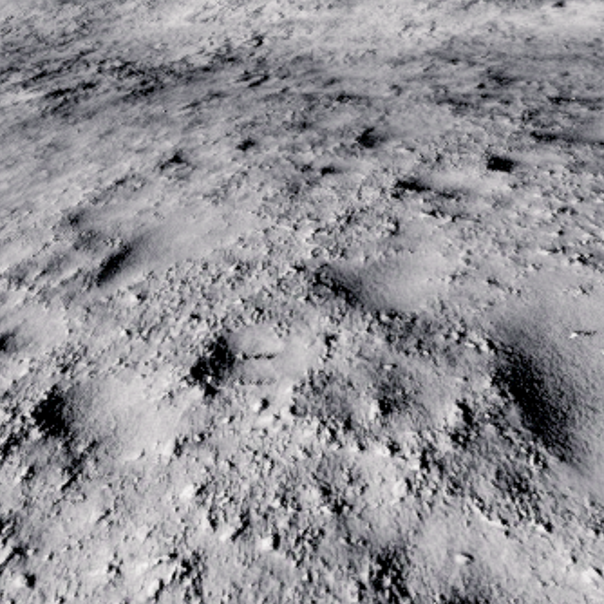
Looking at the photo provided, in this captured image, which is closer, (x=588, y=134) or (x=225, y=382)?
(x=225, y=382)

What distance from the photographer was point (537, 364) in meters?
3.18

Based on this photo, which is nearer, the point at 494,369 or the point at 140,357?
the point at 494,369

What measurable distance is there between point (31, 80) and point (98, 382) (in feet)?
72.2

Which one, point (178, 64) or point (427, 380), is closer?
point (427, 380)

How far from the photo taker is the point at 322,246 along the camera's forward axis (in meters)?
5.08

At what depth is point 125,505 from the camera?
9.40ft

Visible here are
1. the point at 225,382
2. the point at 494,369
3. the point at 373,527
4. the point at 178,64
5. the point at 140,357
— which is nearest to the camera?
the point at 373,527

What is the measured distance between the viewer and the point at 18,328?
486cm

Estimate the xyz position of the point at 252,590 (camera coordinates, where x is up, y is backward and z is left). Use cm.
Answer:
(-116, -233, 20)

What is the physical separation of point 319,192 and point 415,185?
1057 mm

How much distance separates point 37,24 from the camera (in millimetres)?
43362

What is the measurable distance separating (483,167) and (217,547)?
5.07 m

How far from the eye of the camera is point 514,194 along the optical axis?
541 cm

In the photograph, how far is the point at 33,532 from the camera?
2.84 meters

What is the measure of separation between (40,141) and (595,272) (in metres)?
11.2

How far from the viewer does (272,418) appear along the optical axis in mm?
3217

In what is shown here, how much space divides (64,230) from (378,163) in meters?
3.81

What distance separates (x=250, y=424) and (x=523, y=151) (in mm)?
4967

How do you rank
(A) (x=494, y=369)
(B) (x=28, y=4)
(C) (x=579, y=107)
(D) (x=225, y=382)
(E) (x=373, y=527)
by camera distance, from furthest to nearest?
(B) (x=28, y=4) → (C) (x=579, y=107) → (D) (x=225, y=382) → (A) (x=494, y=369) → (E) (x=373, y=527)

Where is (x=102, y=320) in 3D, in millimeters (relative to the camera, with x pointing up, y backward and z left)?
(-152, -4682, 1599)

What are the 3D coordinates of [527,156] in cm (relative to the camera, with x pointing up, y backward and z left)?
(161, -634, -249)

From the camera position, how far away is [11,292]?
218 inches
